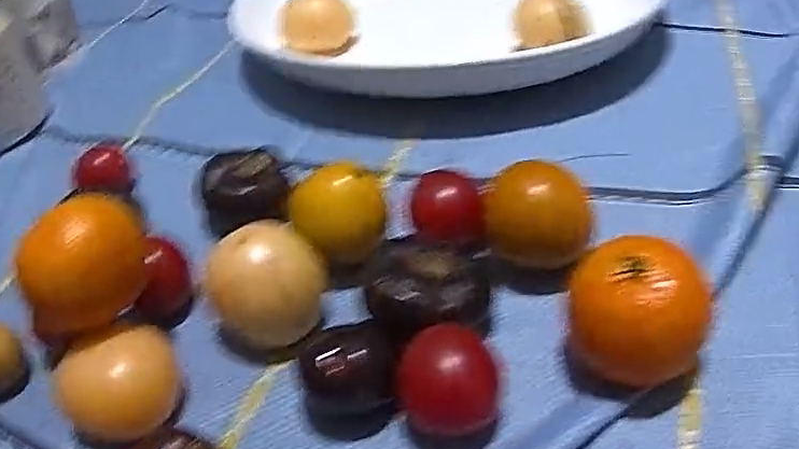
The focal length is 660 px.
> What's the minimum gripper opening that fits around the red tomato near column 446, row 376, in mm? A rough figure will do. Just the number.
28
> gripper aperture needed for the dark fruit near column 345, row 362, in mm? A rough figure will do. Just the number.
27
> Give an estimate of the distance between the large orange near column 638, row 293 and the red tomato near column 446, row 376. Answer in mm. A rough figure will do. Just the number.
57
